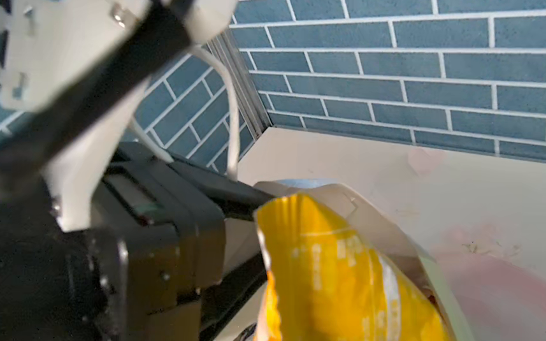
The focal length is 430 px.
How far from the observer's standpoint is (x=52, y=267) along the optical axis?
0.117 meters

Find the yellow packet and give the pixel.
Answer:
[353,325]

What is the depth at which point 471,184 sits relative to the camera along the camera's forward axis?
52.8 centimetres

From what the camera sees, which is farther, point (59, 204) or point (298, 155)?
point (298, 155)

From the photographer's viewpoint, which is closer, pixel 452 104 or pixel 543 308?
pixel 543 308

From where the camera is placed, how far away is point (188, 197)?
0.121m

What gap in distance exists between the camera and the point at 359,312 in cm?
10.0

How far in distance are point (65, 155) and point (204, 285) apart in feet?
0.161

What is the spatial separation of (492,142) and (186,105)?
47.8cm

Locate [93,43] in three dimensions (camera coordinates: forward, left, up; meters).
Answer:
(0.125, 0.048, 0.032)

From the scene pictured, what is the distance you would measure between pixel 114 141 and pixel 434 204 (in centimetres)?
48.3

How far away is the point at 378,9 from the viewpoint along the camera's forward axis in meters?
0.547

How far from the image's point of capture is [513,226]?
1.519ft

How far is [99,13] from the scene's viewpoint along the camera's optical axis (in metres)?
0.124

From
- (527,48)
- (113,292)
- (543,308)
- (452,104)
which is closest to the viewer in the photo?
(113,292)

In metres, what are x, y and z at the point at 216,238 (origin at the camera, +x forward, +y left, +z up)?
(0.113, 0.014, -0.017)

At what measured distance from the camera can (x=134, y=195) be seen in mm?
122

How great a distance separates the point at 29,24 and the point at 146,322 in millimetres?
77
